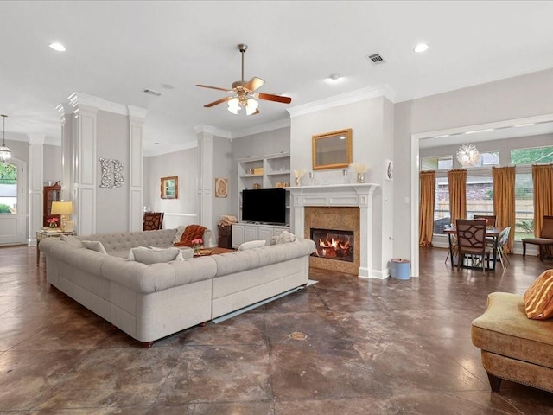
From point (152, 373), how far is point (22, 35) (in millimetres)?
4046

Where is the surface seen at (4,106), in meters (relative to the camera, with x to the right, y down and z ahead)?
(-5.59, -2.07, 6.12)

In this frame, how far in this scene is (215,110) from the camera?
21.0ft

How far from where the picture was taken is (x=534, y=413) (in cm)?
183

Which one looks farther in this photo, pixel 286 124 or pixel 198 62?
pixel 286 124

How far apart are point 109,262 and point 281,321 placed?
1.86m

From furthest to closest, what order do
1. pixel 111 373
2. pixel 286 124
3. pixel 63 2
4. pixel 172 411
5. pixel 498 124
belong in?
pixel 286 124
pixel 498 124
pixel 63 2
pixel 111 373
pixel 172 411

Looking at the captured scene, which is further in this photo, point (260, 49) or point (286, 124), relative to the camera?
point (286, 124)

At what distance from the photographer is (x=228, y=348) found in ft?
8.63

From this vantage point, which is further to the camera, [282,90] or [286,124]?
[286,124]

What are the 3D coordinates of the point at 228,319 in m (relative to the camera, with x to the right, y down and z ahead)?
(-0.53, 1.23, 3.28)

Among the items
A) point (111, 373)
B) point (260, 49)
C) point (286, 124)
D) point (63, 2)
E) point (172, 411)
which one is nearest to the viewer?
point (172, 411)

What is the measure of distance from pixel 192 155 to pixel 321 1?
7.32 meters

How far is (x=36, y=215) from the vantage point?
28.7ft

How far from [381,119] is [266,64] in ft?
7.07

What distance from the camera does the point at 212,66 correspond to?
4227mm

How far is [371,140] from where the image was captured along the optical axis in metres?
5.15

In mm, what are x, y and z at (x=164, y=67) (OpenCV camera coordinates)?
(-1614, -2025, 4293)

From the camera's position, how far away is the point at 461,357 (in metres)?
2.51

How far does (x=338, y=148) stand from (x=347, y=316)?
3.19m

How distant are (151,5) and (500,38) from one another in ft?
12.9

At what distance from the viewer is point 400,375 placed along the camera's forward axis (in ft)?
7.36

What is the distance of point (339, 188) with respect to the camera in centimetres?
536
